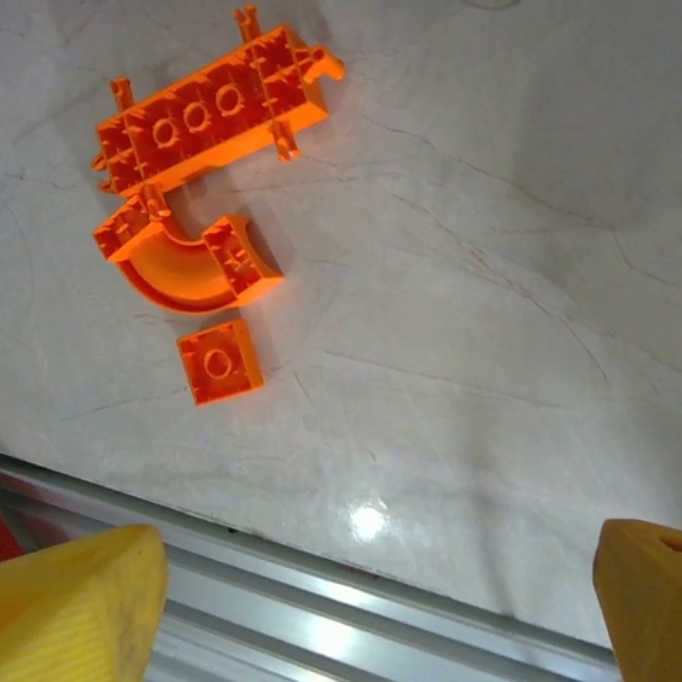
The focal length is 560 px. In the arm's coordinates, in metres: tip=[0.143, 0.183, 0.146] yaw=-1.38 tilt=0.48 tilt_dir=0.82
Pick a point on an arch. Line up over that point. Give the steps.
Arch: pixel (185, 262)
Spot straight below the gripper: (477, 404)
Gap right in the image ≈ -0.126 m
Gap up in the image ≈ 0.060 m
Image right, in the arm's axes = (cos(yaw), sin(yaw)) = (cos(-1.38), sin(-1.38)) = (0.190, -0.982)
Image up, in the arm's axes = (-sin(yaw), cos(yaw)) = (0.982, 0.190)
Move = gap right × image right + gap up × image up = -0.126 × (0.190, -0.982) + 0.060 × (0.982, 0.190) = (0.035, 0.135) m
New position = tip + move = (0.143, 0.183) + (0.035, 0.135) = (0.178, 0.318) m
Distance to move = √(0.035² + 0.135²) = 0.139 m
Lined up before the move (within 0.02 m)? 0.139 ≥ 0.02, so no
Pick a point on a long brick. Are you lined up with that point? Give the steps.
Long brick: pixel (213, 115)
Spot straight below the gripper: (477, 404)
Gap right in the image ≈ -0.101 m
Gap up in the image ≈ 0.116 m
Image right, in the arm's axes = (cos(yaw), sin(yaw)) = (cos(-1.38), sin(-1.38)) = (0.190, -0.982)
Image up, in the arm's axes = (-sin(yaw), cos(yaw)) = (0.982, 0.190)
Move = gap right × image right + gap up × image up = -0.101 × (0.190, -0.982) + 0.116 × (0.982, 0.190) = (0.095, 0.121) m
New position = tip + move = (0.143, 0.183) + (0.095, 0.121) = (0.238, 0.304) m
Distance to move = √(0.095² + 0.121²) = 0.154 m
Lined up (within 0.02 m)? 0.154 ≥ 0.02, so no
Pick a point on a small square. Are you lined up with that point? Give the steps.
Small square: pixel (222, 363)
Spot straight below the gripper: (477, 404)
Gap right in the image ≈ -0.110 m
Gap up in the image ≈ 0.015 m
Image right, in the arm's axes = (cos(yaw), sin(yaw)) = (cos(-1.38), sin(-1.38)) = (0.190, -0.982)
Image up, in the arm's axes = (-sin(yaw), cos(yaw)) = (0.982, 0.190)
Move = gap right × image right + gap up × image up = -0.110 × (0.190, -0.982) + 0.015 × (0.982, 0.190) = (-0.006, 0.111) m
New position = tip + move = (0.143, 0.183) + (-0.006, 0.111) = (0.137, 0.294) m
Distance to move = √((-0.006)² + 0.111²) = 0.111 m
Lined up (within 0.02 m)? 0.111 ≥ 0.02, so no
